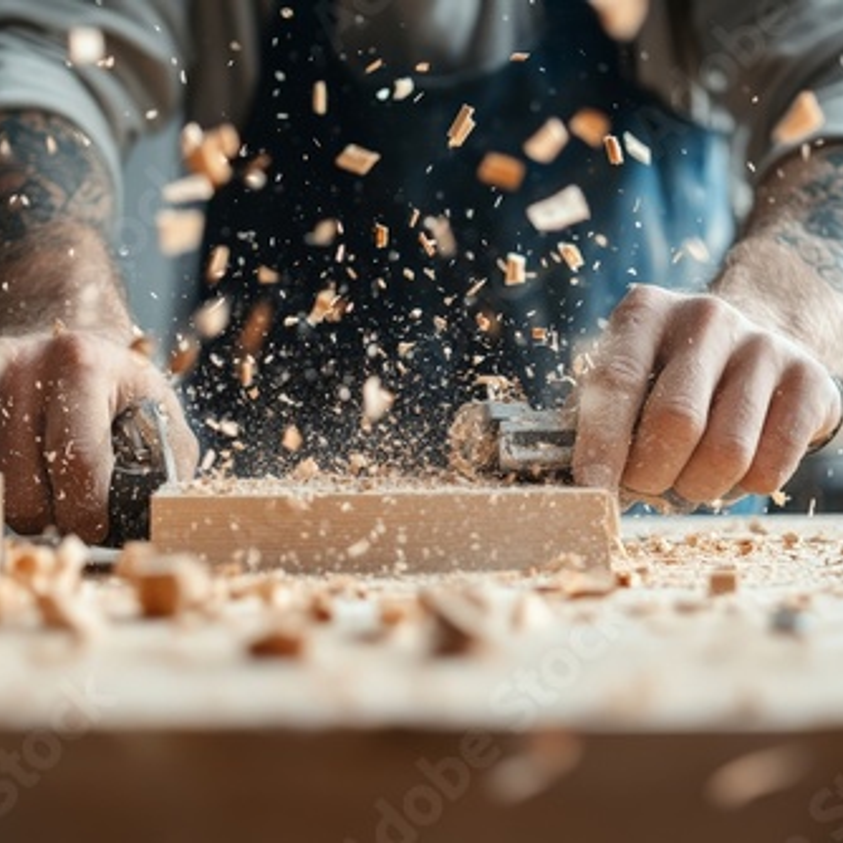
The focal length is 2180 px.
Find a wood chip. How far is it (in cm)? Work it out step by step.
Position in the image: (170, 584)
Edges: (137, 589), (210, 576)
Span in the image = √((210 − 137)² + (589 − 576)²) = 74 px
Real span ≈ 2.3 cm
Depth = focal length × real span ÷ span in the image = 2180 × 2.3 ÷ 74 = 67.8 cm
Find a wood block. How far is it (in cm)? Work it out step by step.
Position in the image: (384, 528)
Edges: (152, 523), (617, 528)
Span in the image = √((617 − 152)² + (528 − 523)²) = 465 px
Real span ≈ 18.0 cm
Depth = focal length × real span ÷ span in the image = 2180 × 18.0 ÷ 465 = 84.4 cm
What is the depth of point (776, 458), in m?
0.970
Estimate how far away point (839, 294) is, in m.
1.153
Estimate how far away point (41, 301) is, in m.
1.103
